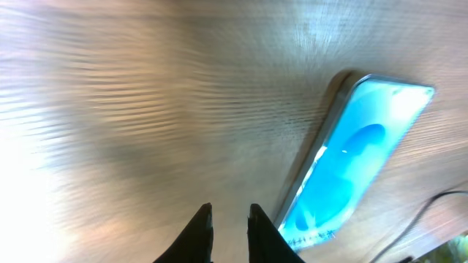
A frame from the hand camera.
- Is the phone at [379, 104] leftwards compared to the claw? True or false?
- False
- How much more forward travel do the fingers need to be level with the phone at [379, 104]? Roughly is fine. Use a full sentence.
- The phone at [379, 104] lies ahead of the gripper tips, along the gripper axis, by 4cm.
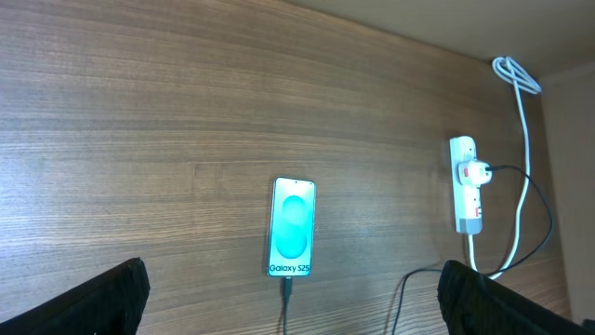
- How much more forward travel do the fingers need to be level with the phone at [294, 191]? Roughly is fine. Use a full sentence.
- The phone at [294, 191] lies ahead of the gripper tips, along the gripper axis, by 33cm.
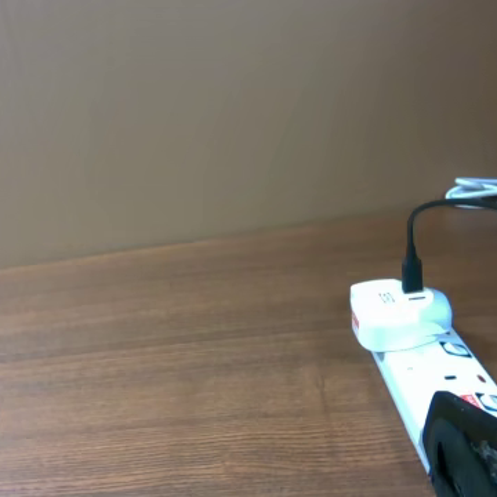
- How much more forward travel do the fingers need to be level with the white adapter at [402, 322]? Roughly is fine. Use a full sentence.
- The white adapter at [402, 322] lies ahead of the gripper tips, along the gripper axis, by 20cm.
